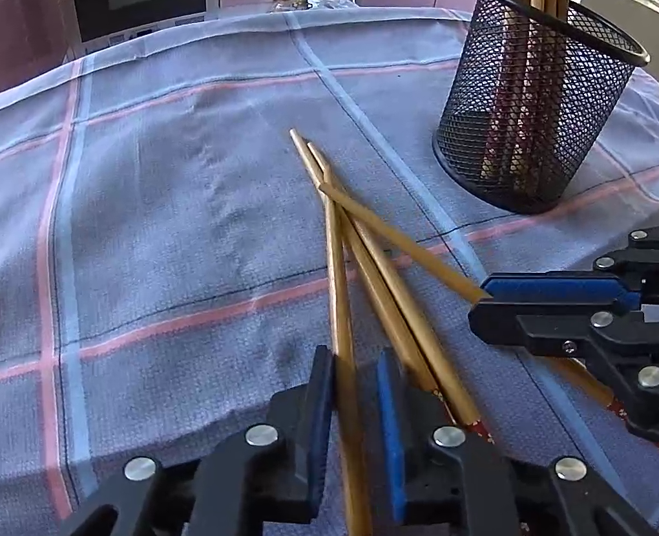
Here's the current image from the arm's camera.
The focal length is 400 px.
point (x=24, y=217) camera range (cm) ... 14.5
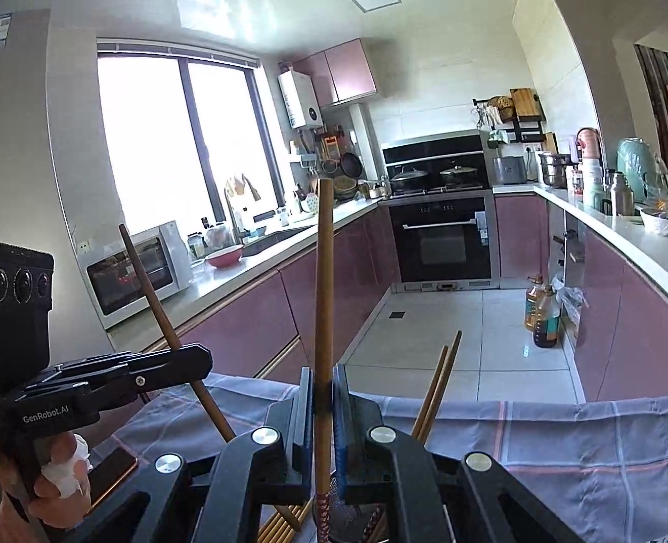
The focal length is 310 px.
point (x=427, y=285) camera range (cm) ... 246.3
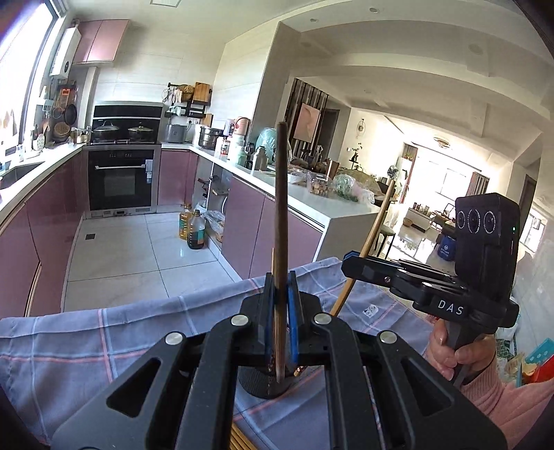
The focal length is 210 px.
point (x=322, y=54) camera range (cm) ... 210.7
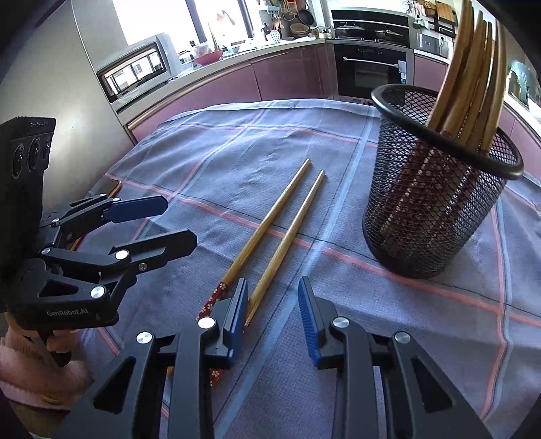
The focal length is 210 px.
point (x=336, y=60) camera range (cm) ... 149.9
